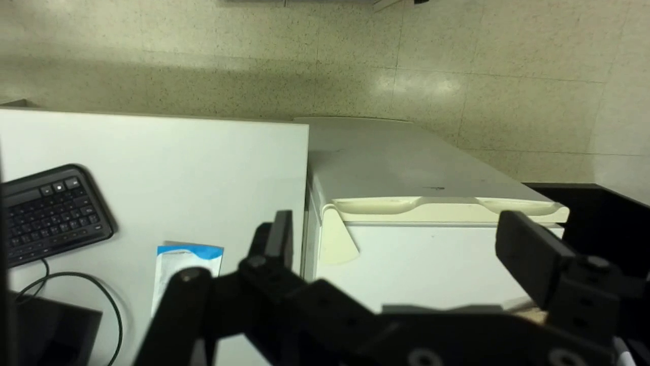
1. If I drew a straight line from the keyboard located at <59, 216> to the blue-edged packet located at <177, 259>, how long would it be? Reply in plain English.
The Euclidean distance from the keyboard located at <59, 216> to the blue-edged packet located at <177, 259> measures 9.7 in.
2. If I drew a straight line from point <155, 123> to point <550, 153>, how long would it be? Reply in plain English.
The Euclidean distance from point <155, 123> to point <550, 153> measures 63.7 in.
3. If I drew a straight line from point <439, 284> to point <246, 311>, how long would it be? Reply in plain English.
The Euclidean distance from point <439, 284> to point <246, 311> measures 27.7 in.
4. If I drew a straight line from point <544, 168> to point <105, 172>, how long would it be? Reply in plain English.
The Euclidean distance from point <544, 168> to point <105, 172> measures 67.0 in.
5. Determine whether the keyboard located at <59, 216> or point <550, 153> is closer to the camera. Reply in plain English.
Of the keyboard located at <59, 216> and point <550, 153>, the one in front from the camera's view is the keyboard located at <59, 216>.
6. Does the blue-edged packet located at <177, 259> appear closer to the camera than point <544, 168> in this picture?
Yes
